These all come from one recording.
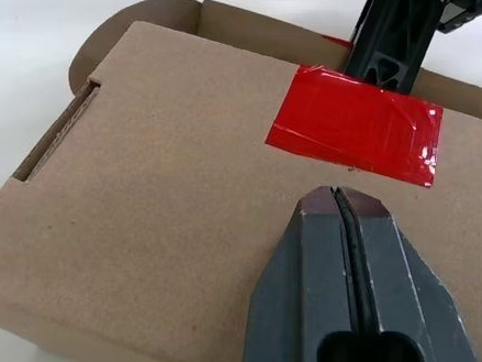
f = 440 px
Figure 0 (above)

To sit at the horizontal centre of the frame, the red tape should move left.
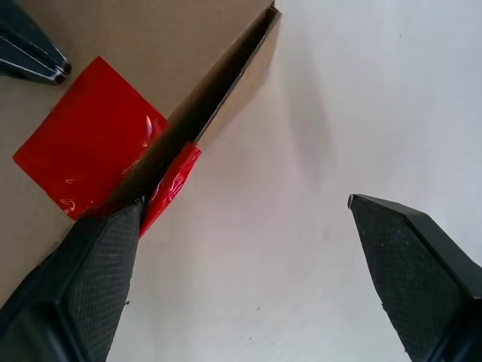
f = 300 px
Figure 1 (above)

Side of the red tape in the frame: left.
